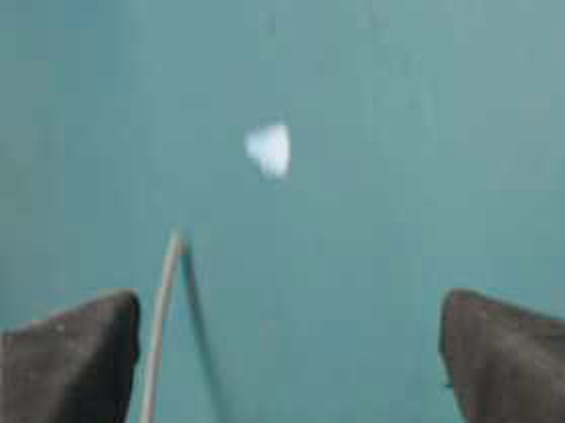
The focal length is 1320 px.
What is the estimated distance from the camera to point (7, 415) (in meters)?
0.098

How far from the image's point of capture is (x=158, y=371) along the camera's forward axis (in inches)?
10.64

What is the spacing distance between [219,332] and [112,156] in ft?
0.170

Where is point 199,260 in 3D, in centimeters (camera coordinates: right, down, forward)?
(-1.8, 1.1, 28.4)

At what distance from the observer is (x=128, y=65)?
312mm

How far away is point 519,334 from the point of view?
131 mm

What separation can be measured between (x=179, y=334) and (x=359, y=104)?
0.070 meters

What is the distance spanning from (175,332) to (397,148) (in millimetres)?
66

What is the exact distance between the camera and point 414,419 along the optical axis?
0.861 ft

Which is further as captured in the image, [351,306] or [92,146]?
[92,146]

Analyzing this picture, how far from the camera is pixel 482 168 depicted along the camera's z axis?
29.2cm

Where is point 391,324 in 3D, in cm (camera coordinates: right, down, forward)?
(2.3, 2.4, 27.4)

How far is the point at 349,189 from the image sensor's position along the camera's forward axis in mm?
291

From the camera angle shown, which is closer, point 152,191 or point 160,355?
point 160,355

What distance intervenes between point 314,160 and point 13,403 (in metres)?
0.198

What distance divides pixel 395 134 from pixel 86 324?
177mm

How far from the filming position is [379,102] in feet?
0.995

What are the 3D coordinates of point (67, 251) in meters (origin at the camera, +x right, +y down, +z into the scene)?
(-0.047, 0.009, 0.287)

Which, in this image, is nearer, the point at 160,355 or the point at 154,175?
the point at 160,355

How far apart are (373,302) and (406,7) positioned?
8.0 centimetres

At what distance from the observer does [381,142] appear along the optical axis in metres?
0.298
